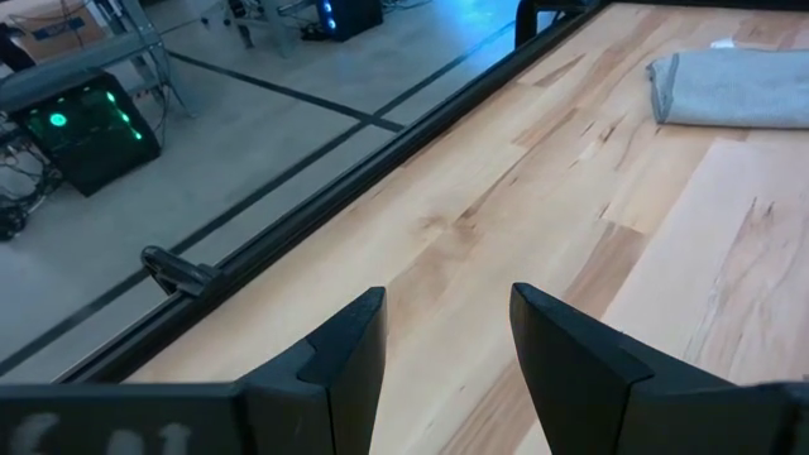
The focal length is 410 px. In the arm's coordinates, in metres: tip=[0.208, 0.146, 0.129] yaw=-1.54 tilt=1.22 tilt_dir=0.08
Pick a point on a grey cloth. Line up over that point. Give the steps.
Grey cloth: pixel (723, 87)
Spot straight below the gripper: below the picture
Offset right in the picture ≈ 0.284 m
Offset up in the picture ≈ 0.318 m
Picture right, in the arm's axes = (cos(yaw), sin(yaw)) = (cos(-1.54), sin(-1.54)) = (0.031, -1.000)
Picture up, in the arm's axes = (-sin(yaw), cos(yaw)) = (1.000, 0.031)
Move = offset right × picture right + offset up × picture up = 0.284 × (0.031, -1.000) + 0.318 × (1.000, 0.031) = (0.327, -0.274) m
Target = tip + move = (0.208, 0.146) + (0.327, -0.274) = (0.535, -0.128) m
Distance to move = √(0.327² + (-0.274)²) = 0.427 m
Lined up to begin with (within 0.02 m)? 0.427 ≥ 0.02, so no
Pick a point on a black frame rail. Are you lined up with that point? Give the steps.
Black frame rail: pixel (121, 355)
Spot straight below the gripper: below the picture
Offset right in the picture ≈ -0.224 m
Offset up in the picture ≈ 0.084 m
Picture right, in the arm's axes = (cos(yaw), sin(yaw)) = (cos(-1.54), sin(-1.54)) = (0.031, -1.000)
Picture up, in the arm's axes = (-sin(yaw), cos(yaw)) = (1.000, 0.031)
Move = offset right × picture right + offset up × picture up = -0.224 × (0.031, -1.000) + 0.084 × (1.000, 0.031) = (0.077, 0.227) m
Target = tip + move = (0.208, 0.146) + (0.077, 0.227) = (0.285, 0.373) m
Distance to move = √(0.077² + 0.227²) = 0.240 m
Lined up (within 0.02 m)? 0.240 ≥ 0.02, so no
